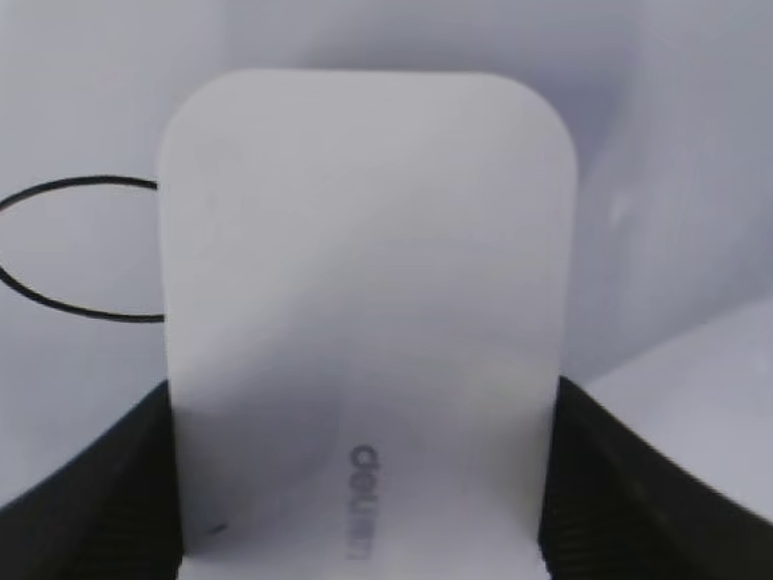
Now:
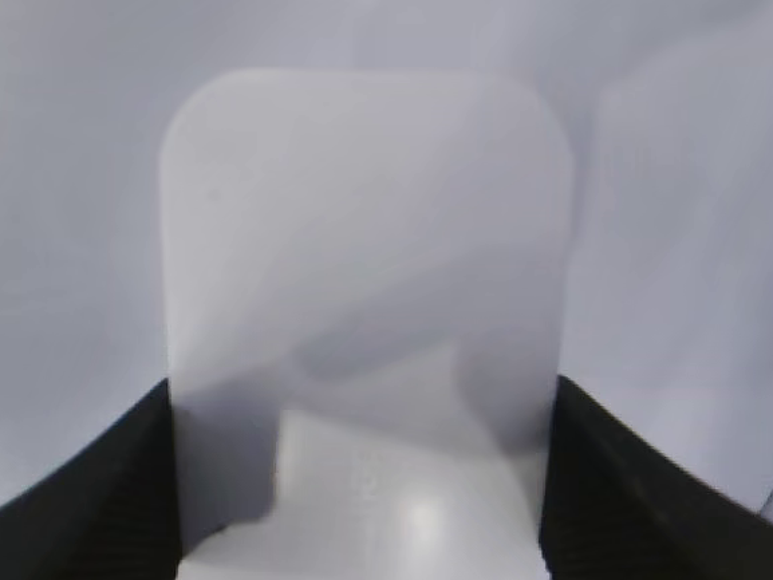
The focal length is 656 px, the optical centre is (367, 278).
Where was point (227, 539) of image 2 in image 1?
moved
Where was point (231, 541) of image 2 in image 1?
moved
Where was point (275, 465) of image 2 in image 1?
moved
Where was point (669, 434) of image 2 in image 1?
out of view
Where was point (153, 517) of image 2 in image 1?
on the gripper
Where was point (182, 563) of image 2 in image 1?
moved
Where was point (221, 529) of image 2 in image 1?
moved
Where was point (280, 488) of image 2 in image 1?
moved
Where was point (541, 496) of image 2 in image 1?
on the gripper
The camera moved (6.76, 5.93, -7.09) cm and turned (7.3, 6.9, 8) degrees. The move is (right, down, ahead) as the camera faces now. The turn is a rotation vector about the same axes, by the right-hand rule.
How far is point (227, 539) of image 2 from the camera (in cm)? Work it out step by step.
Same point in image 1: it moved, so can't triangulate
Estimated depth ≈ 11.1 cm
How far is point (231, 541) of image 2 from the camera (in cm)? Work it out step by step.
Same point in image 1: it moved, so can't triangulate
Estimated depth ≈ 11.2 cm
